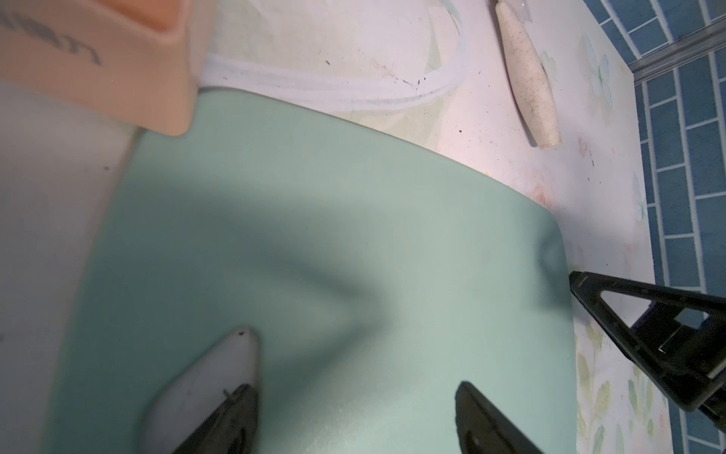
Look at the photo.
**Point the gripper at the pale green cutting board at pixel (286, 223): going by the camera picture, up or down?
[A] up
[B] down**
A

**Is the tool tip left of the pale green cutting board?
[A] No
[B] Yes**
A

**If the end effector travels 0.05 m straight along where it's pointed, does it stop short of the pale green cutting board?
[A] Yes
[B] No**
B

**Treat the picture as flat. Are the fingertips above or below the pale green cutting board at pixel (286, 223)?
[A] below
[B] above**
A

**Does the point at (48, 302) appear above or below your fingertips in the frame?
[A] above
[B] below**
A

